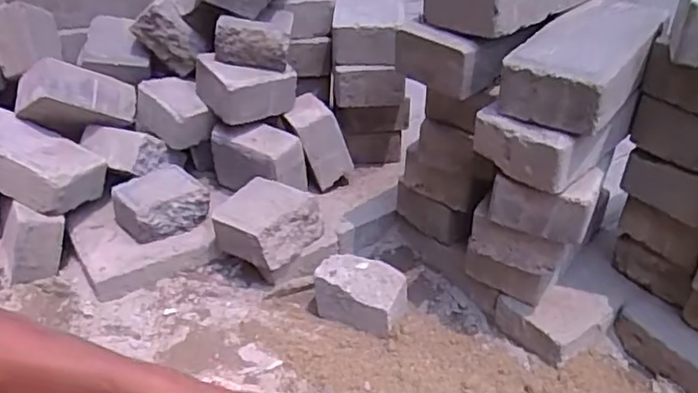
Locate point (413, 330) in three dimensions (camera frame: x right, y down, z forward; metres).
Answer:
(0.081, 0.171, 0.807)

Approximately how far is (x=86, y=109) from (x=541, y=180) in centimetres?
61.9

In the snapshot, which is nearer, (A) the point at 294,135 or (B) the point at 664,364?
(B) the point at 664,364

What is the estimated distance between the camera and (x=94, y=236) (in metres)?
0.890

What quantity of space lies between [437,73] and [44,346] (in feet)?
1.560

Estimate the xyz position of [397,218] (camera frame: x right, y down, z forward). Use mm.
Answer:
(72, 33, 935)

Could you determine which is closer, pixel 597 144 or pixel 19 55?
pixel 597 144

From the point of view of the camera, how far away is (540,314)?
0.776 meters

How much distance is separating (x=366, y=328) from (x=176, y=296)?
26.5 cm

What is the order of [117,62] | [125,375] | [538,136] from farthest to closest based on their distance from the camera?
1. [117,62]
2. [538,136]
3. [125,375]

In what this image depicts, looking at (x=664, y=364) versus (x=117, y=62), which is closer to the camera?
(x=664, y=364)

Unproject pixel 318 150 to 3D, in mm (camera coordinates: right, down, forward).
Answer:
(-45, -66, 926)

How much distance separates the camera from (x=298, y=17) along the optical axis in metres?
0.932

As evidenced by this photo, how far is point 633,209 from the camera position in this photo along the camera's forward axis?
752 millimetres

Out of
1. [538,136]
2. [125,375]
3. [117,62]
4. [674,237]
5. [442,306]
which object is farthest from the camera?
[117,62]

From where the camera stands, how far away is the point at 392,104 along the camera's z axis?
3.041 feet

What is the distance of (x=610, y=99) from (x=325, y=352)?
438 millimetres

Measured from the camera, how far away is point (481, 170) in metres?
0.752

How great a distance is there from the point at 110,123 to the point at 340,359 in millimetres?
464

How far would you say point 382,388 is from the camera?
74.0cm

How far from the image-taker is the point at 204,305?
0.859 metres

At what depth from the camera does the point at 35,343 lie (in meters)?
0.373

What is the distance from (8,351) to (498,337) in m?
0.592
